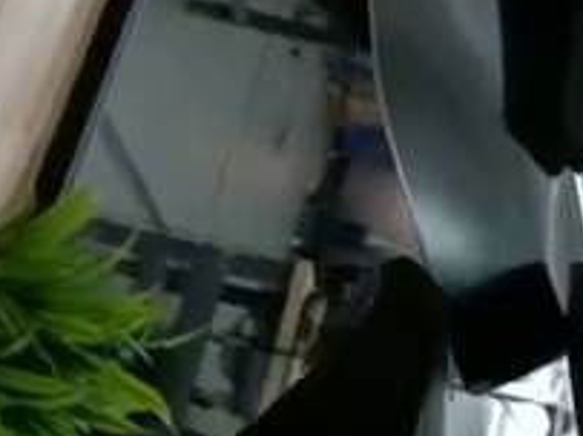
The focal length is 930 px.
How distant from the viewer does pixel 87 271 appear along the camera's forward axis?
36.3 cm

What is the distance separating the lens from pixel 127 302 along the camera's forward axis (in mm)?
366

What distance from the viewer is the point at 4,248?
357 mm

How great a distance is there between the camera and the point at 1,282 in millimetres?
346

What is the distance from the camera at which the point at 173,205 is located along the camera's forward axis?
4.183 metres

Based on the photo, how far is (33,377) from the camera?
338 millimetres

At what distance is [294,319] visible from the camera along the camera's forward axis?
3.174 meters

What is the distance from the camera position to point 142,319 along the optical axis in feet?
1.215

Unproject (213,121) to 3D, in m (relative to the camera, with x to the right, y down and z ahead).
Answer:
(-0.337, -0.445, 4.361)

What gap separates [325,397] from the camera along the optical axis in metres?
0.074
